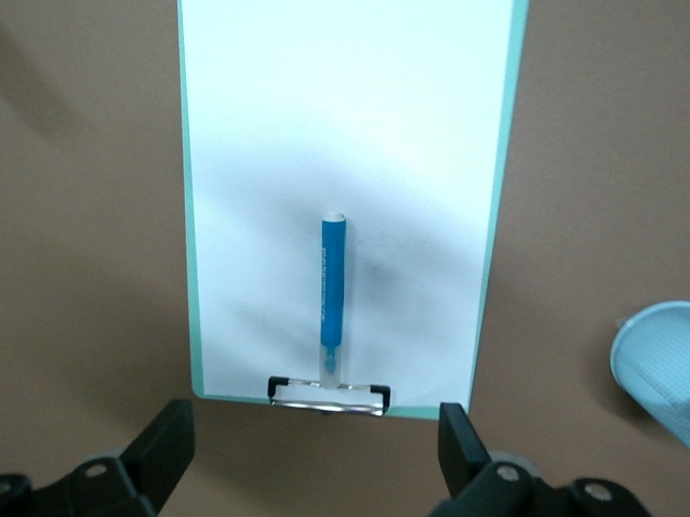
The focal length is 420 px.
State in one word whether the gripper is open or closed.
Open
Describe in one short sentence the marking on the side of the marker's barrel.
Small white lettering runs lengthwise along the barrel.
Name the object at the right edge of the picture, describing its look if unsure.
A light blue, cup-like object
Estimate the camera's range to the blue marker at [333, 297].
about 299 mm
